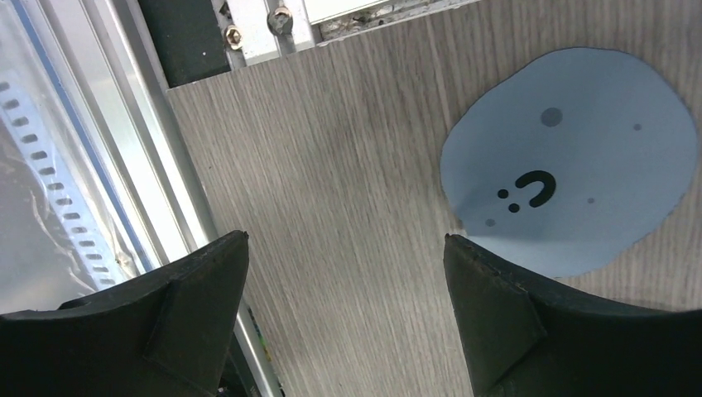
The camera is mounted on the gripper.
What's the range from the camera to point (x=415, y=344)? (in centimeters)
19.4
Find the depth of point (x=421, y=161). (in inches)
6.0
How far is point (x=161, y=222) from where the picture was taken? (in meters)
0.222
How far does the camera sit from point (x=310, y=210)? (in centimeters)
18.2
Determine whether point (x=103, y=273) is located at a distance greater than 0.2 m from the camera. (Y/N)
Y
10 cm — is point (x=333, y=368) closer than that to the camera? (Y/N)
N
